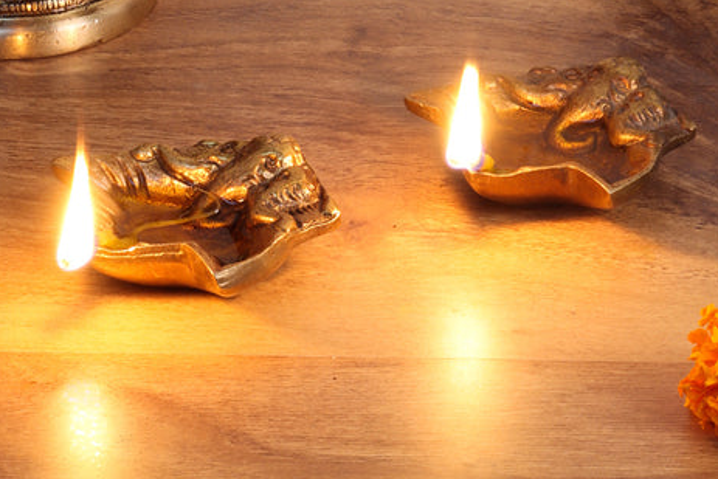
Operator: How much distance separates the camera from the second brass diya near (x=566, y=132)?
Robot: 25.6 inches.
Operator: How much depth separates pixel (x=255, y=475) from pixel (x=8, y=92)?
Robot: 5.4 inches.
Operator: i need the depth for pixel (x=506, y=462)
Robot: 21.8 inches.
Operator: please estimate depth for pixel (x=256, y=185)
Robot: 24.1 inches.
